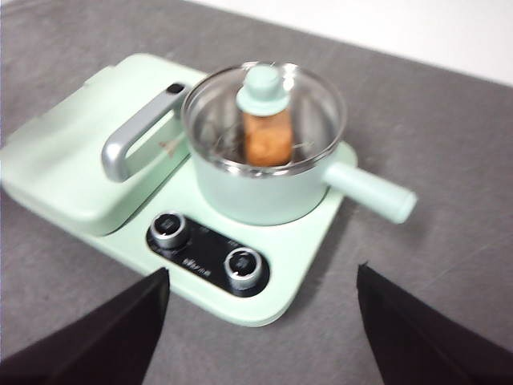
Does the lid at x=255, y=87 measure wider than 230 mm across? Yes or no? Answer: no
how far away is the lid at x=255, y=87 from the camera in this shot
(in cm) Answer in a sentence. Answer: From the viewpoint of this photo, the lid at x=255, y=87 is 31.8 cm away.
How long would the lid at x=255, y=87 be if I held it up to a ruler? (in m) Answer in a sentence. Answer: The object referred to as the lid at x=255, y=87 is roughly 0.156 m long.
